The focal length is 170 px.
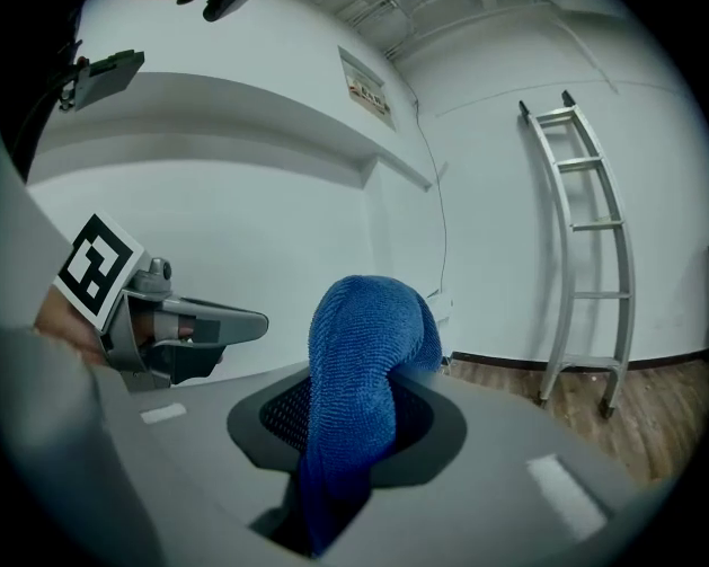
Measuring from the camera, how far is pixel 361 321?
3.08 inches

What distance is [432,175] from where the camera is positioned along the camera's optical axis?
1.112 meters

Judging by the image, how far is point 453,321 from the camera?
51.47 inches

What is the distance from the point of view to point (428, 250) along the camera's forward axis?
1.075 meters

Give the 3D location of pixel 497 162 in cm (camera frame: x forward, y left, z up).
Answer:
(82.2, -101.0, 84.4)

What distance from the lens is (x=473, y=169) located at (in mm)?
951

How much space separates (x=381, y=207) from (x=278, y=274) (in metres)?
0.532

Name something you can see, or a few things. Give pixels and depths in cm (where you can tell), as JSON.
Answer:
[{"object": "cloth", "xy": [362, 379], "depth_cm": 7.1}, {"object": "ladder", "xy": [587, 255]}]

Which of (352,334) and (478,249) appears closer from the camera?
(352,334)

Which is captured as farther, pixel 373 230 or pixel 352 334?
pixel 373 230

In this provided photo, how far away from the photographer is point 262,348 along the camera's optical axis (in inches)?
18.42

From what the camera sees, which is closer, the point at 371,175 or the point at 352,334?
the point at 352,334

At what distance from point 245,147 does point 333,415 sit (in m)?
0.686

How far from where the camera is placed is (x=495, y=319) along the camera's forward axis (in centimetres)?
106.6

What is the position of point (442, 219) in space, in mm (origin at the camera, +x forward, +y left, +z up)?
(1180, -680, 495)

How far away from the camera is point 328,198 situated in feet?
2.123

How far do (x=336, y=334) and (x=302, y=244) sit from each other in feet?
1.799

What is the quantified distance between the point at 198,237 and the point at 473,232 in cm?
150.5
